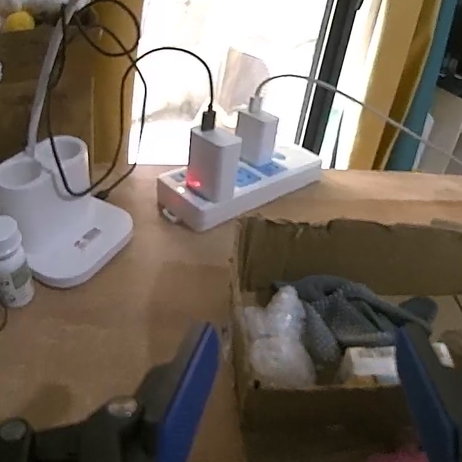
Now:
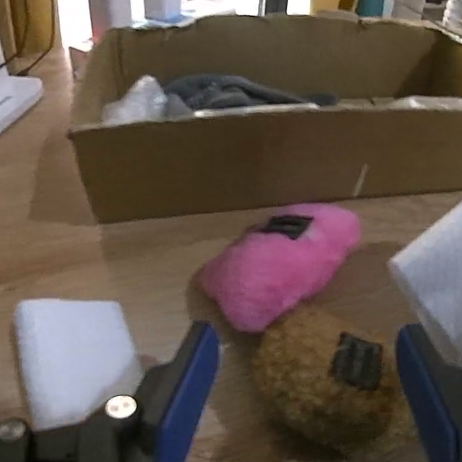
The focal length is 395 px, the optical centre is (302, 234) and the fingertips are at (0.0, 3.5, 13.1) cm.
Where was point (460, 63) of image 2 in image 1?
out of view
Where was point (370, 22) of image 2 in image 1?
out of view
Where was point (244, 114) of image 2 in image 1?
[394, 382]
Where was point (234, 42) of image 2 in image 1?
[357, 246]
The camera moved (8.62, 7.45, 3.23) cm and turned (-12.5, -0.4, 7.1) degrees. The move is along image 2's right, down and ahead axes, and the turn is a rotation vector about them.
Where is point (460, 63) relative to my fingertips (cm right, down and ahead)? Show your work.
Match in image 1: out of view, so can't triangulate
Depth ≈ 26.8 cm
Right of the camera ≈ 12.2 cm
Down from the camera ≈ -13.2 cm
Offset = (right, down, depth) - fingertips = (12.2, -13.2, 26.8) - (0.0, 3.5, 13.1) = (12.2, -16.7, 13.7) cm
Would closing now pinch that exact spot? no
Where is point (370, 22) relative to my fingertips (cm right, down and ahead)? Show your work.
Match in image 1: out of view, so can't triangulate
Depth ≈ 26.0 cm
Right of the camera ≈ 5.0 cm
Down from the camera ≈ -15.7 cm
Offset = (right, down, depth) - fingertips = (5.0, -15.7, 26.0) - (0.0, 3.5, 13.1) = (5.0, -19.2, 12.9) cm
Would closing now pinch that exact spot? no
